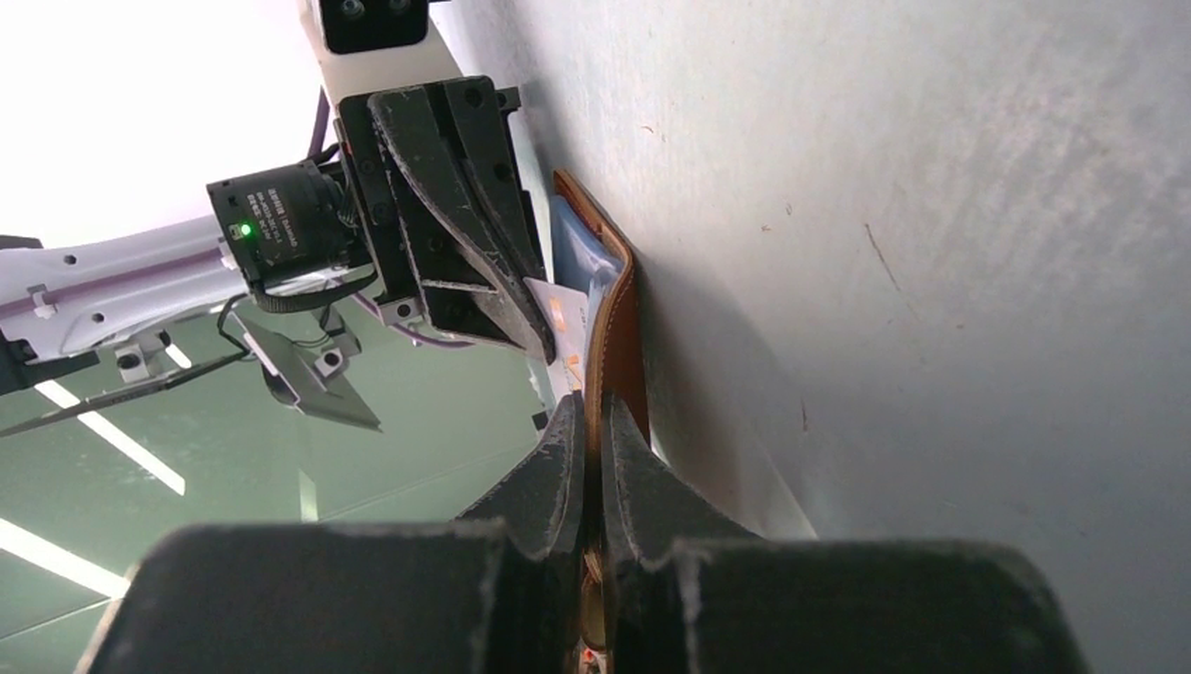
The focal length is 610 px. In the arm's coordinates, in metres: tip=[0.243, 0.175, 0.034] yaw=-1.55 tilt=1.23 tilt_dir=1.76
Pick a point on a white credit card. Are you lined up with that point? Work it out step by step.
White credit card: at (559, 301)
Going straight down, the gripper lands at: (699, 371)
Error right in the picture ≈ -0.053 m
Error up in the picture ≈ -0.033 m (measured in the arm's xy plane; from this camera angle, the point appears above the landing spot)
Picture right, in the arm's axes = (cos(yaw), sin(yaw)) = (cos(-1.55), sin(-1.55)) = (0.021, -1.000)
Picture up, in the arm's axes = (-sin(yaw), cos(yaw)) = (1.000, 0.021)
Move = error right · picture right + error up · picture up = -0.053 · (0.021, -1.000) + (-0.033) · (1.000, 0.021) = (-0.034, 0.052) m
Goal = tip + move = (0.243, 0.175) + (-0.034, 0.052) = (0.209, 0.227) m
Distance to move = √((-0.034)² + 0.052²) = 0.062 m
Lined up (within 0.02 m)? 0.062 ≥ 0.02, so no
